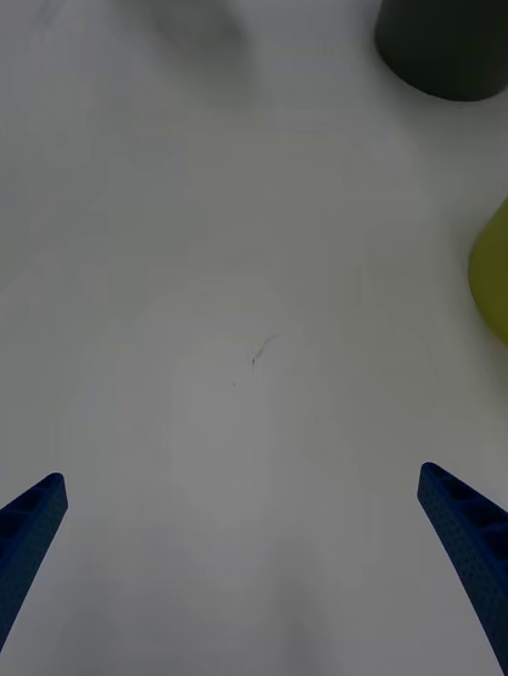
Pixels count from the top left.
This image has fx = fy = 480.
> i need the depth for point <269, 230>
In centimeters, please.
~40.0 cm
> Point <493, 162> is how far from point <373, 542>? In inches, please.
~14.8 in
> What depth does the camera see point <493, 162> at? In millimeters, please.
~469 mm
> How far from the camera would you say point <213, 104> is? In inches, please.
~17.4 in
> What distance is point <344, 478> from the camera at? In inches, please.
~12.9 in
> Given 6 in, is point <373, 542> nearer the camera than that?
no
